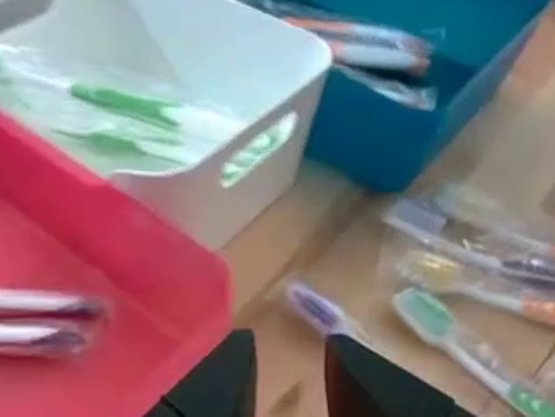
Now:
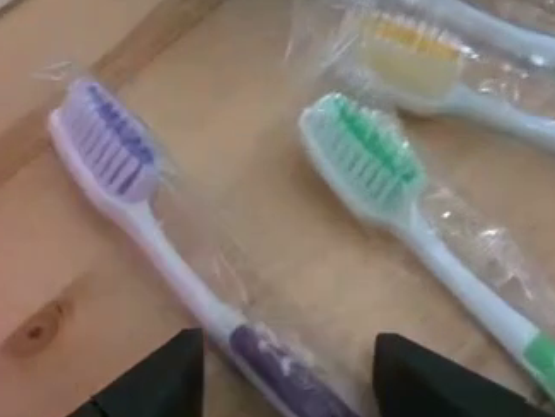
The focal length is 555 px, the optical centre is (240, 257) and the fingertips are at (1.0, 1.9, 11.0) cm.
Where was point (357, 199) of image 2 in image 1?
[426, 333]
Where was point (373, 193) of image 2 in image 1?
[434, 330]
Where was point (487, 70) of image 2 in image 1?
[469, 274]
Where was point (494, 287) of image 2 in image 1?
[490, 369]
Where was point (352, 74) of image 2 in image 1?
[412, 277]
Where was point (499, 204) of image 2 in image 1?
[485, 333]
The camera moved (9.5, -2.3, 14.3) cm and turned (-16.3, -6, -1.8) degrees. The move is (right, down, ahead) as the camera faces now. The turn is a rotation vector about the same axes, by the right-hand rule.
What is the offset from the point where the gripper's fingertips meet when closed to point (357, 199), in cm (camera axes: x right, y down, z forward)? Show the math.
In image 1: (426, 333)
Lens distortion: small
Without the rotation = (426, 333) rotated by (16.3, 6, 1.8) degrees = (494, 181)
Shift in x = 494 - 357 = 137 px
Pixels from centre = 494 - 240 = 254 px
Depth = (focal length × move right - pixels from centre × move ahead) / shift = (555 × 9.5 - 254 × 14.3) / 137 = (5272.5 - 3632.2) / 137 = 1640.3 / 137 = 12.0 cm
Right of the camera = (x - centre x) × depth / focal length = (357 - 240) × 12.0 / 555 = 2.5 cm
Down from the camera = (y - centre y) × depth / focal length = (199 - 257) × 12.0 / 555 = -1.3 cm
From the fingertips = (right, down, depth) - fingertips = (2.5, -1.3, 12.0) - (1.0, 1.9, 11.0) = (1.5, -3.2, 1.0) cm
Is that point where the fingertips would close? no
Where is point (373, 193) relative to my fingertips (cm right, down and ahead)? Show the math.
In image 1: (434, 330)
Lens distortion: small
Without the rotation = (434, 330) rotated by (16.3, 6, 1.8) degrees = (503, 178)
Shift in x = 503 - 373 = 130 px
Pixels from centre = 503 - 240 = 263 px
Depth = (focal length × move right - pixels from centre × move ahead) / shift = (555 × 9.5 - 263 × 14.3) / 130 = (5272.5 - 3760.9) / 130 = 1511.6 / 130 = 11.6 cm
Right of the camera = (x - centre x) × depth / focal length = (373 - 240) × 11.6 / 555 = 2.8 cm
Down from the camera = (y - centre y) × depth / focal length = (193 - 257) × 11.6 / 555 = -1.3 cm
From the fingertips = (right, down, depth) - fingertips = (2.8, -1.3, 11.6) - (1.0, 1.9, 11.0) = (1.8, -3.2, 0.6) cm
Is that point where the fingertips would close? no
